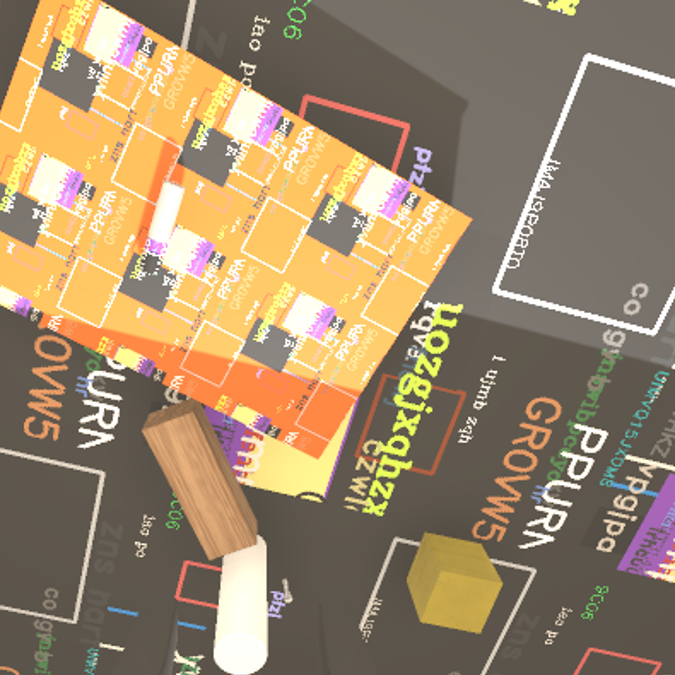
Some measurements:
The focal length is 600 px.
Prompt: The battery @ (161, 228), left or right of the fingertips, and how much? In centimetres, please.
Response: 4.4 cm left

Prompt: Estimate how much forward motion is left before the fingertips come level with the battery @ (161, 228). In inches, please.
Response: 6.6 in

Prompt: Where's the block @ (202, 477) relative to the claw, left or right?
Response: Left

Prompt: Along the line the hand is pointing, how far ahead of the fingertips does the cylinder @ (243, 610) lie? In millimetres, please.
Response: 134 mm

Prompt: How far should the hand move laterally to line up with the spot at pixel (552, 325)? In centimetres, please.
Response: 16.9 cm right

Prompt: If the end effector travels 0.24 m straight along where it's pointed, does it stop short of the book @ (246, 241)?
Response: No

